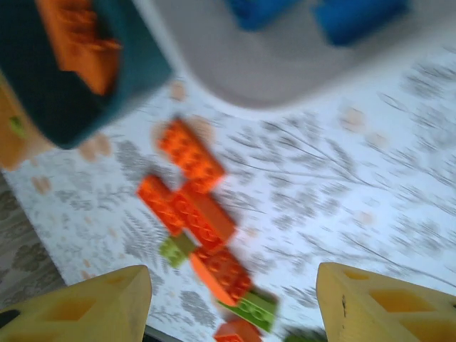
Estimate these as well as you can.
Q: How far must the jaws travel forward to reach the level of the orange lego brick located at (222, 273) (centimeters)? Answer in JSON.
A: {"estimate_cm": 12.4}
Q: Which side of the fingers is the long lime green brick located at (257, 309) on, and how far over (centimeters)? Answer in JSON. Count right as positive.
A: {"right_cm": 2.7}
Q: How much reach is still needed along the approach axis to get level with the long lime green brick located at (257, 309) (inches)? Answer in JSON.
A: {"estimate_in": 4.6}
